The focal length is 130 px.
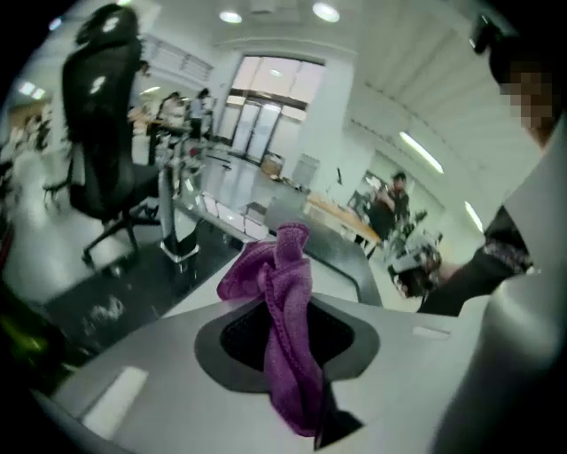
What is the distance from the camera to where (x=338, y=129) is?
3073 mm

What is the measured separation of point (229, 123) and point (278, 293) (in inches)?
230.05

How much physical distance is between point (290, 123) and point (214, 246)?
15.733ft

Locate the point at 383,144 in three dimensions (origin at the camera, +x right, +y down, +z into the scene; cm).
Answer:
(282.4, -233.3, 288.4)

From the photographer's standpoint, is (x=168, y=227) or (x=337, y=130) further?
(x=337, y=130)

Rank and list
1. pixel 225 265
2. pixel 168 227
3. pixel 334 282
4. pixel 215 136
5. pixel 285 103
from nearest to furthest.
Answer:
1. pixel 168 227
2. pixel 225 265
3. pixel 334 282
4. pixel 285 103
5. pixel 215 136

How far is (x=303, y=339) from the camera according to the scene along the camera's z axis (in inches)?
3.20

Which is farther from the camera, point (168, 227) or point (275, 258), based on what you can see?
point (168, 227)

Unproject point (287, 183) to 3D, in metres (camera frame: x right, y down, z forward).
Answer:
(0.159, -1.400, 4.142)

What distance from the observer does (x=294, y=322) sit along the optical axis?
0.083 m

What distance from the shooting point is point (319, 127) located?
316.0cm

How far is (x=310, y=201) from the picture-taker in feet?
4.996

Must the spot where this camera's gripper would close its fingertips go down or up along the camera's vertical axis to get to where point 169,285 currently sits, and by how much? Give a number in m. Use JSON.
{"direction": "down", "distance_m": 0.029}

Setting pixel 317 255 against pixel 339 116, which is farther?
pixel 339 116

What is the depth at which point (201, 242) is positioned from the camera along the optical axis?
0.238 meters

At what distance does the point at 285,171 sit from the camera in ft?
13.212

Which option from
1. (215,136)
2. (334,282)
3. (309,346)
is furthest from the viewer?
(215,136)

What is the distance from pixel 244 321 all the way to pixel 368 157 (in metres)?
4.498

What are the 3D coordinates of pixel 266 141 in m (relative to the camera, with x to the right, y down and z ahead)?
(-0.554, -2.926, 4.109)

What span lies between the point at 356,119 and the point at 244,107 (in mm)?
3686

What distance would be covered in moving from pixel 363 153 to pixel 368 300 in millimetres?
4240

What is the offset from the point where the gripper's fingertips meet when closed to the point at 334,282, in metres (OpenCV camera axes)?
(0.124, 0.087, 0.205)

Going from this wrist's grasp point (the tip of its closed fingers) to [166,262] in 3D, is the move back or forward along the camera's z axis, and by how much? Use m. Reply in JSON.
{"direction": "forward", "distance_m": 0.060}

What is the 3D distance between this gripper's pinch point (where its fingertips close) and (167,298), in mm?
166

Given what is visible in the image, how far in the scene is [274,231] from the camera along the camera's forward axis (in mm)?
381

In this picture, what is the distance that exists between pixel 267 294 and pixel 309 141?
423.1 centimetres

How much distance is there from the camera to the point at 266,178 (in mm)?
3655
